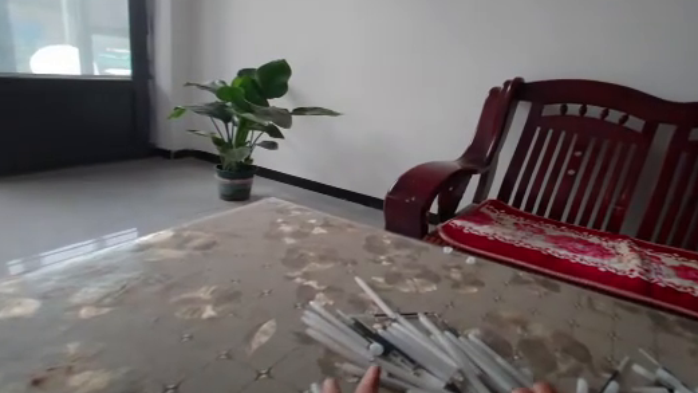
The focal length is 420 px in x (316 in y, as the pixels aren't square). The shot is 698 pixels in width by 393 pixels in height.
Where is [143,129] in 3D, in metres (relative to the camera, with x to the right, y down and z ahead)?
(-1.117, -0.528, 2.735)

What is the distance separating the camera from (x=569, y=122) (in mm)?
1323

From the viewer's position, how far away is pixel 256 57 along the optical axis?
6.631 ft

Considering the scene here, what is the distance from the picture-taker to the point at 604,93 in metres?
1.24

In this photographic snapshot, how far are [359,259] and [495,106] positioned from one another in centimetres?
100.8

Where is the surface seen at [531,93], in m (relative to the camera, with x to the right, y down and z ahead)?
(0.641, -0.482, 1.357)

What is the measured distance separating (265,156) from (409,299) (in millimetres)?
1480

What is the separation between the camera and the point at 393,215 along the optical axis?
114.3 centimetres

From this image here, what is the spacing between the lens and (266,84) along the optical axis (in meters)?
1.90

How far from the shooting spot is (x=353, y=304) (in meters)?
0.63

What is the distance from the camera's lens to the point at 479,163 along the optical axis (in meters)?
1.48

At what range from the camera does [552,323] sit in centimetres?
58.0

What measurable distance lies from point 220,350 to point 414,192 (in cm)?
66.6

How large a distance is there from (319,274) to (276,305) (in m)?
0.10

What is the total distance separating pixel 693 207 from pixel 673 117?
40.2 centimetres

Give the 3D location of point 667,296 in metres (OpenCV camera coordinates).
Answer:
(0.708, 0.306, 0.843)

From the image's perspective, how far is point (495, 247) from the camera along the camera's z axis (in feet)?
3.41
